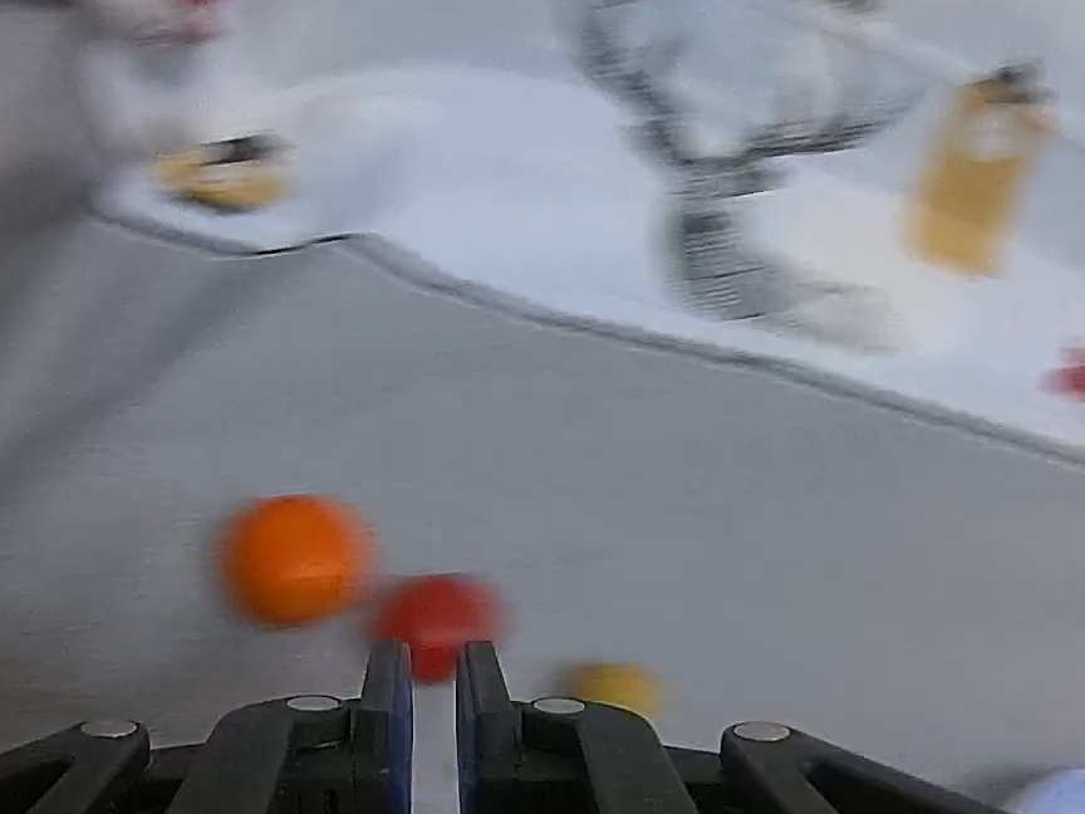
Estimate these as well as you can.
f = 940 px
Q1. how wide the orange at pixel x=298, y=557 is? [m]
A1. About 0.043 meters

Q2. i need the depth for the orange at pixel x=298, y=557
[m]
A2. About 0.256 meters

